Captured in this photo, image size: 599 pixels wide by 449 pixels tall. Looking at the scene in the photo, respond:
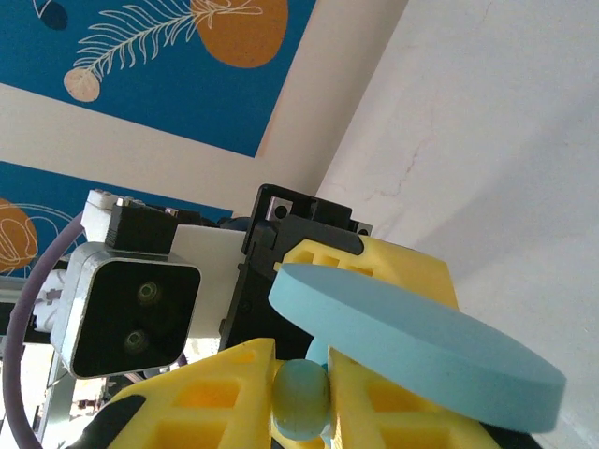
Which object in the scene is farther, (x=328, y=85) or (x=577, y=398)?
(x=328, y=85)

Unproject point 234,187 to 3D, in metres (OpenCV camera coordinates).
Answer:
(-0.127, -0.075, 0.742)

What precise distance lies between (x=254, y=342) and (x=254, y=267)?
70 mm

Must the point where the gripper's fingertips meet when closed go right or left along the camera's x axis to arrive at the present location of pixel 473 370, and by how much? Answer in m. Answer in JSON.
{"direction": "right", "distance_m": 0.027}

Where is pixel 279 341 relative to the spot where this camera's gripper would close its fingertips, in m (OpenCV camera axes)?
(-0.010, 0.019, 0.071)

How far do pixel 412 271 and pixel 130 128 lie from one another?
0.629 meters

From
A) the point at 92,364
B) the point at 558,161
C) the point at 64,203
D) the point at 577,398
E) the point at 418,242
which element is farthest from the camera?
the point at 64,203

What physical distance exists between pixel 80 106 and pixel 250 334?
579mm

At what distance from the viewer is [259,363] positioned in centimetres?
7.6

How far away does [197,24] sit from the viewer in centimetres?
57.5

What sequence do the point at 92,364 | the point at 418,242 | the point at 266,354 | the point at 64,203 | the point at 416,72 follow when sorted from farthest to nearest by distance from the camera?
the point at 64,203 → the point at 416,72 → the point at 418,242 → the point at 92,364 → the point at 266,354

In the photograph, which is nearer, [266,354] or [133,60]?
[266,354]

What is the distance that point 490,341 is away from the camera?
0.234 feet

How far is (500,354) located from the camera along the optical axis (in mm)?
67

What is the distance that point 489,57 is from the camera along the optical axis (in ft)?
1.474

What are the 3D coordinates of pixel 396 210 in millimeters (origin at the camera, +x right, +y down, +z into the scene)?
(145, -21, 541)

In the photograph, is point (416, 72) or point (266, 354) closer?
point (266, 354)

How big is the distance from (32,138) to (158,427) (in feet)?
2.232

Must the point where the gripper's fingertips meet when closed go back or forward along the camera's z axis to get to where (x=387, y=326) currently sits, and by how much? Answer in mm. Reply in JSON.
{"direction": "back", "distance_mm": 28}

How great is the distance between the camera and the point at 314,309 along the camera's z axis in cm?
7.6

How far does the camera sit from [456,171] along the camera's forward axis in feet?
1.513

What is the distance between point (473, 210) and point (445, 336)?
406 mm

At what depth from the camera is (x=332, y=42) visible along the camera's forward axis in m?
0.658

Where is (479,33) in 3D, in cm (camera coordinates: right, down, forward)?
(23.4, -24.7, 46.9)

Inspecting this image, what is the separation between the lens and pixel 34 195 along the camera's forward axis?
625 millimetres

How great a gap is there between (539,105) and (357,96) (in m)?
0.390

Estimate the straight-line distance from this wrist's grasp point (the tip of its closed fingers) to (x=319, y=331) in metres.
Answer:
0.024
